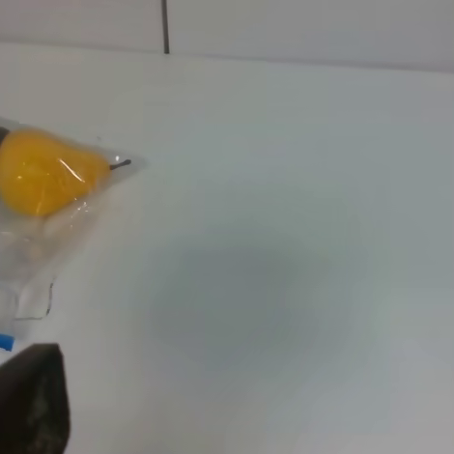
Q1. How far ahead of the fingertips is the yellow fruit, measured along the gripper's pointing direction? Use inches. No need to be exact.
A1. 15

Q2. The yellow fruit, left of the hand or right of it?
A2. left

